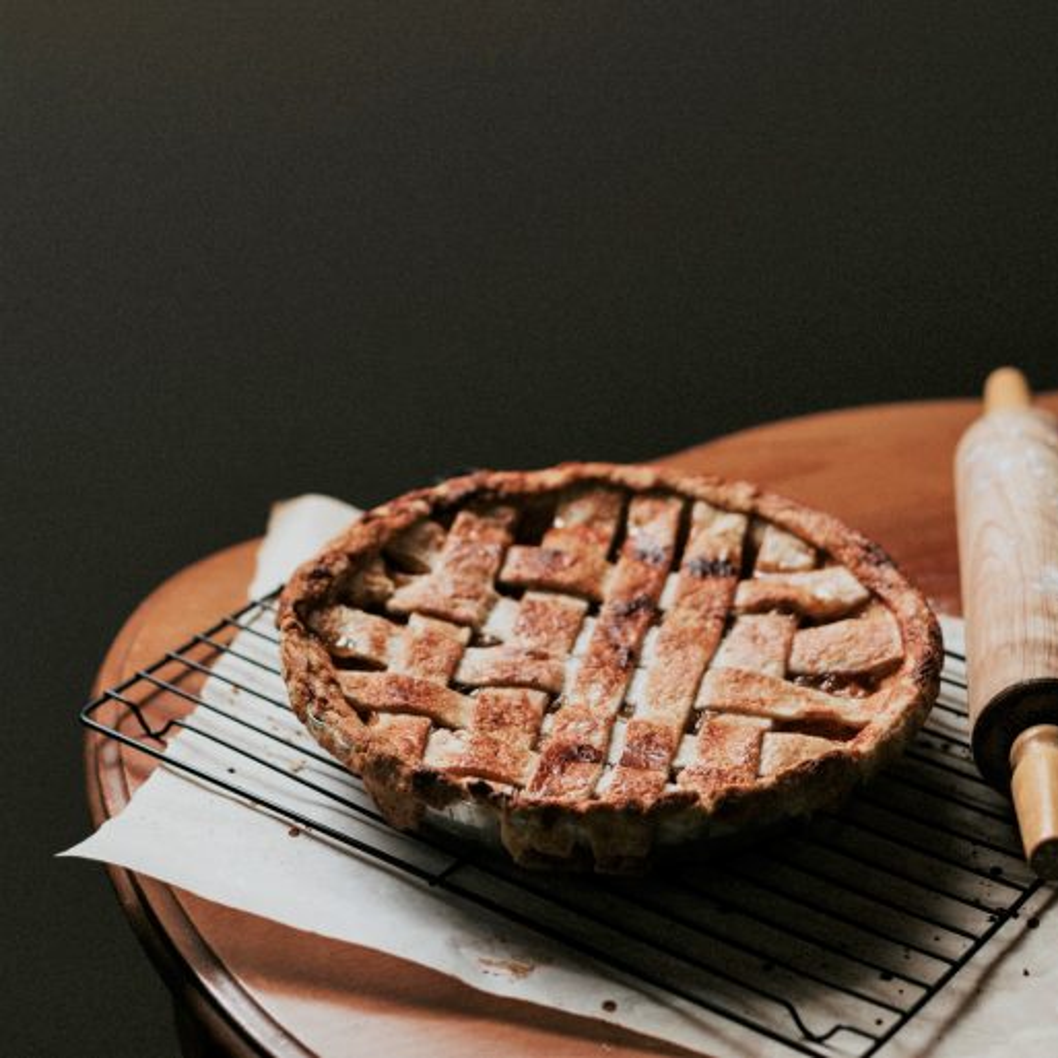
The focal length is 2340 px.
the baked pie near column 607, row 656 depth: 921 millimetres
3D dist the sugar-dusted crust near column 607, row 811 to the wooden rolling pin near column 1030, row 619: 189 millimetres
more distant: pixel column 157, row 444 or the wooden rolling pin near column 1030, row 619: Pixel column 157, row 444
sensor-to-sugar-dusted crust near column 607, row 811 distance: 828 millimetres
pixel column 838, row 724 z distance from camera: 893 millimetres
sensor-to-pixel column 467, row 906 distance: 851 millimetres
